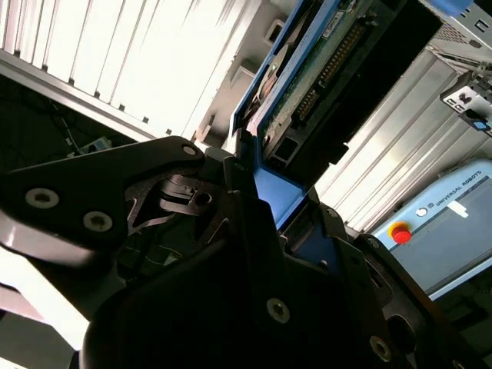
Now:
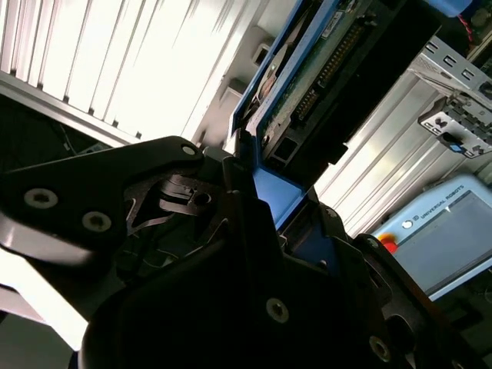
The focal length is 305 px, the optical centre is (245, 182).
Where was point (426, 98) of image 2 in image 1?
[444, 79]
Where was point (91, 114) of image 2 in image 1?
[97, 98]
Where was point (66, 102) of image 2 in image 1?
[71, 84]
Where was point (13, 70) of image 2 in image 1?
[17, 51]
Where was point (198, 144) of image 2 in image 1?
[207, 128]
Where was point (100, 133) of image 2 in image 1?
[105, 117]
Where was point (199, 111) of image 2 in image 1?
[208, 94]
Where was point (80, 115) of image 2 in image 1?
[85, 98]
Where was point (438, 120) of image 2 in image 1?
[462, 95]
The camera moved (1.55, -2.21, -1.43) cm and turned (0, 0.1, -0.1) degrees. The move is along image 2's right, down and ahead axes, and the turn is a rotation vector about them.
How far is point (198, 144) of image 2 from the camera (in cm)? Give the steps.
Match in image 1: (207, 128)
Lens distortion: small
Corrected for the turn = (207, 128) rotated by (0, -0.1, 0.1) degrees = (207, 128)
Parallax in y = 128 − 144 = -16 px
Pixels from centre = 128 − 182 = -54 px
Depth = (focal length × move down − pixels from centre × move ahead) ÷ parallax = (305 × (-2.21) − (-54) × (-1.43)) ÷ (-16) = (-674.05 − 77.22) ÷ (-16) = -751.27 ÷ (-16) = 47.0 cm
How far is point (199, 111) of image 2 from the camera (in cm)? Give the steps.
Match in image 1: (208, 94)
Lens distortion: small
Corrected for the turn = (208, 94) rotated by (0, -0.1, 0.1) degrees = (208, 94)
Parallax in y = 94 − 111 = -17 px
Pixels from centre = 94 − 182 = -88 px
Depth = (focal length × move down − pixels from centre × move ahead) ÷ parallax = (305 × (-2.21) − (-88) × (-1.43)) ÷ (-17) = (-674.05 − 125.84) ÷ (-17) = -799.89 ÷ (-17) = 47.1 cm
